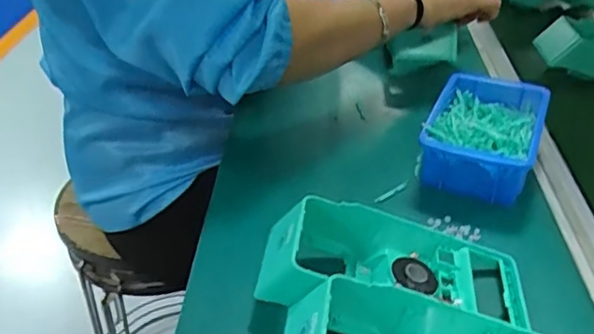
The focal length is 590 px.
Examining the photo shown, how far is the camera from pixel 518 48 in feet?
3.189

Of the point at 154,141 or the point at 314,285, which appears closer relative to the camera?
the point at 314,285

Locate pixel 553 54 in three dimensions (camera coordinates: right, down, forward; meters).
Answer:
(0.315, -0.138, 0.730)

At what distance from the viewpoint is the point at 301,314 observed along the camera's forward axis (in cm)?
38.3

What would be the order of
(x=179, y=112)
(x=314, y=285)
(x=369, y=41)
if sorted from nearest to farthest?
(x=314, y=285) < (x=369, y=41) < (x=179, y=112)

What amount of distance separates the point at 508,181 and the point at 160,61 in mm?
335

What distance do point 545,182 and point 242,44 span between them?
0.975ft

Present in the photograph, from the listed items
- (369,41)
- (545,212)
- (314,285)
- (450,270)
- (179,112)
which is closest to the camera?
(314,285)

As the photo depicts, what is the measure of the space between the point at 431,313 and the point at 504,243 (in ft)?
0.439

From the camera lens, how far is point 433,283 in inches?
16.79

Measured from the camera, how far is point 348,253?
46.1cm

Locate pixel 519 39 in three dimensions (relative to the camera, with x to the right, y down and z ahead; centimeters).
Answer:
(36.1, -20.7, 96.2)

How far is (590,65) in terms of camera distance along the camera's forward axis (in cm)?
71.2

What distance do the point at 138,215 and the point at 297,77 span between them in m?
0.304

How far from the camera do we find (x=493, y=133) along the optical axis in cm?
53.2

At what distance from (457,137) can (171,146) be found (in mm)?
350

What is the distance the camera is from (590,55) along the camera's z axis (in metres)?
0.715

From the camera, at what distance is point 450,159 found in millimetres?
512

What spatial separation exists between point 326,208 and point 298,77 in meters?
0.152

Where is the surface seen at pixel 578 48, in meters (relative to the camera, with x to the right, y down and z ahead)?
(0.341, -0.143, 0.719)

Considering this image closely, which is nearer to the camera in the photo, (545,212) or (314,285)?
(314,285)

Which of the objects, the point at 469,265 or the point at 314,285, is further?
the point at 469,265

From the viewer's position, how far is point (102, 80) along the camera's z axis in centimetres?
65.6
